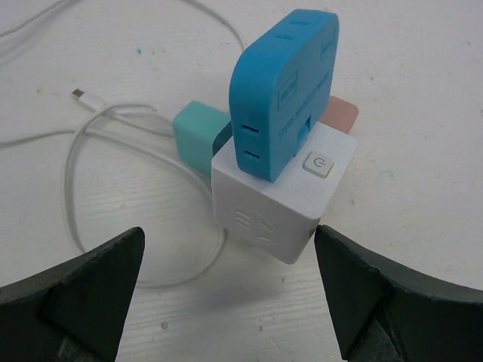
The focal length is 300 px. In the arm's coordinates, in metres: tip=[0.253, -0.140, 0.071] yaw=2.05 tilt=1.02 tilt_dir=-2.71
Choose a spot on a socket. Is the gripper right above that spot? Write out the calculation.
Socket: at (275, 207)
Spot straight below the gripper: (228, 232)
Error right in the image ~ 0.019 m
Error up in the image ~ 0.010 m
Image right, in the arm's axes = (cos(yaw), sin(yaw)) = (cos(2.05), sin(2.05)) = (-0.461, 0.887)
Image up, in the arm's axes = (-sin(yaw), cos(yaw)) = (-0.887, -0.461)
Move = error right * image right + error up * image up = 0.019 * (-0.461, 0.887) + 0.010 * (-0.887, -0.461) = (-0.018, 0.012) m
New position = tip + move = (0.253, -0.140) + (-0.018, 0.012) = (0.235, -0.128) m
Length of the move = sqrt((-0.018)**2 + 0.012**2) = 0.022 m
Lined up (within 0.02 m)? 0.022 >= 0.02, so no
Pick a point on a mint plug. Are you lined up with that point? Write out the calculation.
Mint plug: at (198, 136)
Spot straight below the gripper: (228, 232)
Error right in the image ~ -0.019 m
Error up in the image ~ 0.055 m
Image right, in the arm's axes = (cos(yaw), sin(yaw)) = (cos(2.05), sin(2.05)) = (-0.461, 0.887)
Image up, in the arm's axes = (-sin(yaw), cos(yaw)) = (-0.887, -0.461)
Move = error right * image right + error up * image up = -0.019 * (-0.461, 0.887) + 0.055 * (-0.887, -0.461) = (-0.040, -0.042) m
New position = tip + move = (0.253, -0.140) + (-0.040, -0.042) = (0.213, -0.182) m
Length of the move = sqrt((-0.040)**2 + (-0.042)**2) = 0.058 m
Lined up (within 0.02 m)? 0.058 >= 0.02, so no
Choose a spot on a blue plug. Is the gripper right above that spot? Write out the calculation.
Blue plug: at (284, 93)
Spot straight below the gripper: (228, 232)
Error right in the image ~ 0.017 m
Error up in the image ~ 0.048 m
Image right, in the arm's axes = (cos(yaw), sin(yaw)) = (cos(2.05), sin(2.05)) = (-0.461, 0.887)
Image up, in the arm's axes = (-sin(yaw), cos(yaw)) = (-0.887, -0.461)
Move = error right * image right + error up * image up = 0.017 * (-0.461, 0.887) + 0.048 * (-0.887, -0.461) = (-0.050, -0.007) m
New position = tip + move = (0.253, -0.140) + (-0.050, -0.007) = (0.203, -0.147) m
Length of the move = sqrt((-0.050)**2 + (-0.007)**2) = 0.050 m
Lined up (within 0.02 m)? 0.050 >= 0.02, so no
